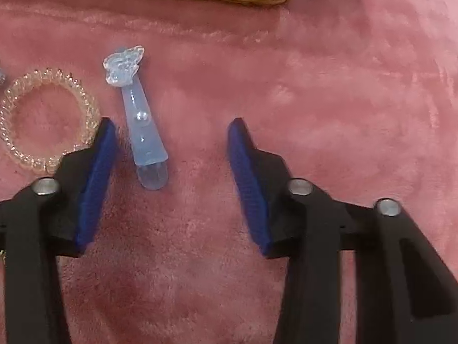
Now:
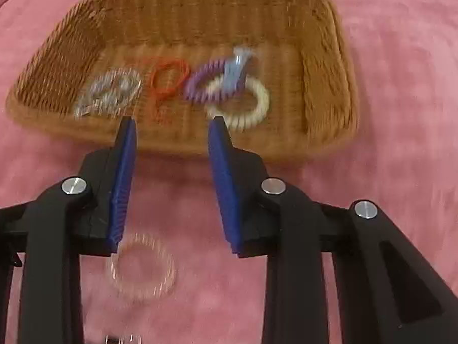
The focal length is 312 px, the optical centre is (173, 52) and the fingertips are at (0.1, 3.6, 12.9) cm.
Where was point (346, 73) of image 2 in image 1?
out of view
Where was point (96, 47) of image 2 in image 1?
out of view
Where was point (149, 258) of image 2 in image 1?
[62, 105]
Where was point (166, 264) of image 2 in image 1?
[86, 113]
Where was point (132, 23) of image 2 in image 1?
out of view
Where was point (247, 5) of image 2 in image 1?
out of view
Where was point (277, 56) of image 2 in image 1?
out of view
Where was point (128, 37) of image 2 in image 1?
out of view
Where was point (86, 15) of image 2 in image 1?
out of view
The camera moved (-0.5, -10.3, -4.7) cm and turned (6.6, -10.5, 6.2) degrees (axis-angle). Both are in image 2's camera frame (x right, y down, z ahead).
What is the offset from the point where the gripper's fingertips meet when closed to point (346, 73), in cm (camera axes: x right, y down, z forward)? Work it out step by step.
In image 1: out of view, so can't triangulate
Depth by eye ≈ 20.1 cm
Right of the camera ≈ 12.5 cm
Down from the camera ≈ 1.5 cm
Offset = (right, down, depth) − fingertips = (12.5, 1.5, 20.1) − (0.1, 3.6, 12.9) = (12.4, -2.1, 7.2) cm
If I closed now, would that point be between the fingertips? no
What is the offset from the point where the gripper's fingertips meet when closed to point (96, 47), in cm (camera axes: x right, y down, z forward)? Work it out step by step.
In image 1: out of view, so can't triangulate
Depth by eye ≈ 37.0 cm
Right of the camera ≈ -9.4 cm
Down from the camera ≈ -0.6 cm
Offset = (right, down, depth) − fingertips = (-9.4, -0.6, 37.0) − (0.1, 3.6, 12.9) = (-9.5, -4.2, 24.1) cm
If I closed now, would that point be between the fingertips? no
